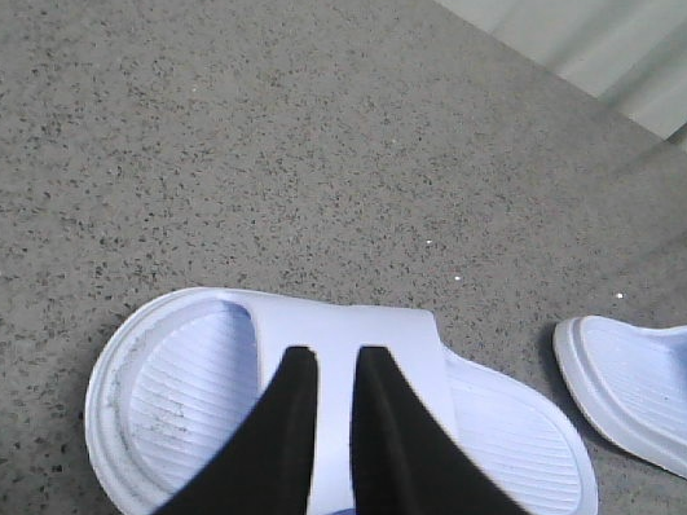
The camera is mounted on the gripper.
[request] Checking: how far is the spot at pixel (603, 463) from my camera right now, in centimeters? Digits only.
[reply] 37.4
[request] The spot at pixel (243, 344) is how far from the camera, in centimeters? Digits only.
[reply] 25.9
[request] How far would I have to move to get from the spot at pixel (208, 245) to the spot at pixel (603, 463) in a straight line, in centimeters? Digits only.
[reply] 25.5
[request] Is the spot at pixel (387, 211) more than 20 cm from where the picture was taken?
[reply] Yes
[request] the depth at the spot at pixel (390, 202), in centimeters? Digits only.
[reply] 39.0
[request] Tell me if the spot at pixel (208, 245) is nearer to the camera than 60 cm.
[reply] Yes
